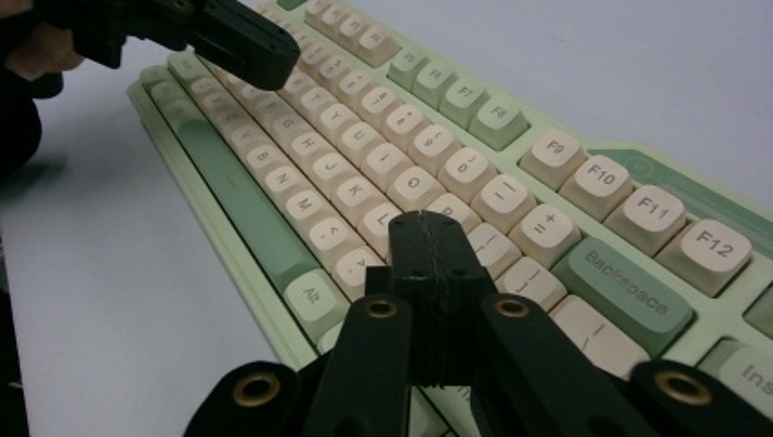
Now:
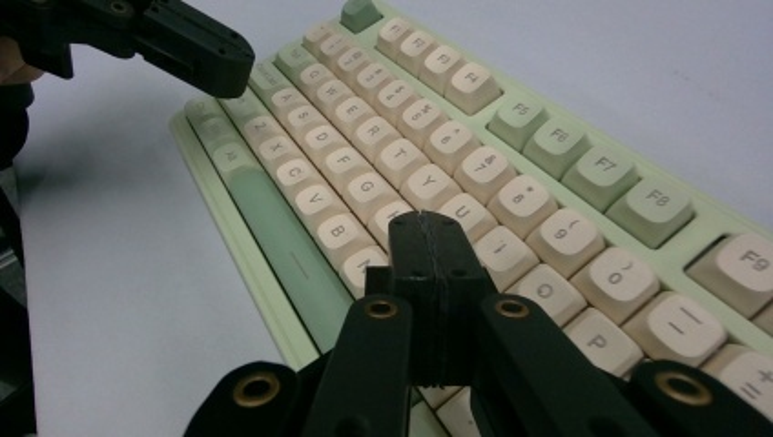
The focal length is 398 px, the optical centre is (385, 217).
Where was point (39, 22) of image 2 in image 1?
moved
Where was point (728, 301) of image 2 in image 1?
[540, 178]
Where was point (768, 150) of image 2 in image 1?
[612, 90]
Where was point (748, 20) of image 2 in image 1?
out of view
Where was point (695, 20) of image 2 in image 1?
out of view
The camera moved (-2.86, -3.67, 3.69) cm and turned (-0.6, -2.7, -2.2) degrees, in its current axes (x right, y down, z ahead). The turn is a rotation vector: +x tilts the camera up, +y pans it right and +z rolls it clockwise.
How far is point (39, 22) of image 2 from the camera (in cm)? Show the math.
Same point in image 1: it moved, so can't triangulate
Depth: about 13.6 cm
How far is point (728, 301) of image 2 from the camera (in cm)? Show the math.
Same point in image 1: (540, 178)
Lens distortion: small
Corrected for the turn = (540, 178) rotated by (0.6, 2.7, 2.2) degrees = (564, 179)
Parallax in x = 564 - 728 = -164 px
Pixels from centre = 564 - 385 = 179 px
Depth = (focal length * move right - pixels from centre * move ahead) / parallax = (398 * (-2.86) - 179 * 3.69) / (-164) = (-1138.28 - 660.51) / (-164) = -1798.79 / (-164) = 11.0 cm
